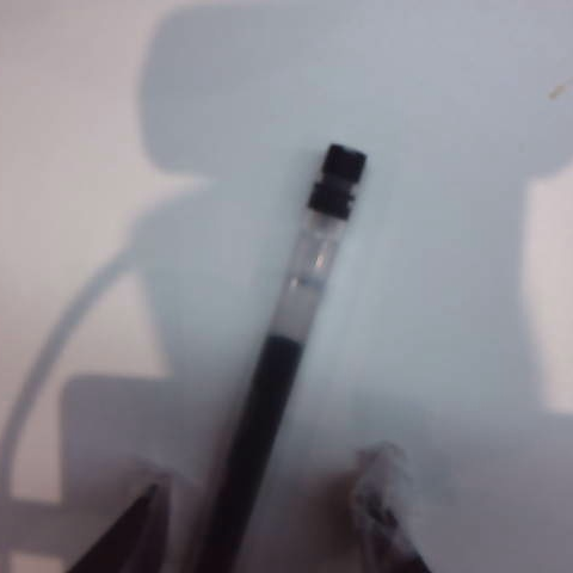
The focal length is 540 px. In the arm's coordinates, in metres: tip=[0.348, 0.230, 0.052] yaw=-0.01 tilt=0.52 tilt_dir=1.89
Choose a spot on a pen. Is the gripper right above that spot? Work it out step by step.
Pen: pixel (285, 359)
Where the gripper would land: (274, 480)
Error right in the image ≈ 0.002 m
Error up in the image ≈ 0.023 m
Image right, in the arm's axes = (cos(yaw), sin(yaw)) = (cos(-0.01), sin(-0.01)) = (1.000, -0.010)
Image up, in the arm's axes = (-sin(yaw), cos(yaw)) = (0.010, 1.000)
Move = error right * image right + error up * image up = 0.002 * (1.000, -0.010) + 0.023 * (0.010, 1.000) = (0.002, 0.023) m
Target = tip + move = (0.348, 0.230) + (0.002, 0.023) = (0.350, 0.253) m
Distance to move = sqrt(0.002^2 + 0.023^2) = 0.023 m
Lined up (within 0.02 m)? 0.023 >= 0.02, so no
